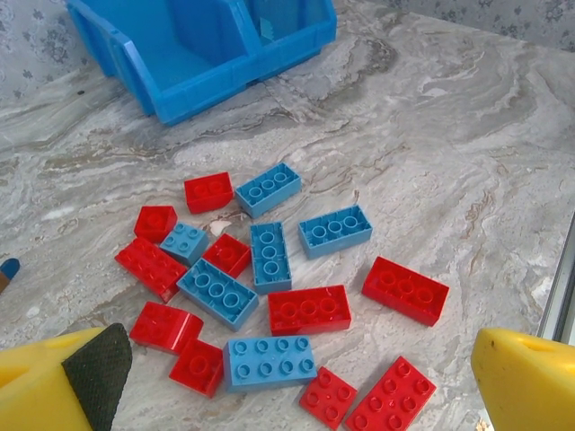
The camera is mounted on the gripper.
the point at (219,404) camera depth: 0.261 m
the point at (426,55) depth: 0.564 m
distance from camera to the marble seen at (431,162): 0.413 m
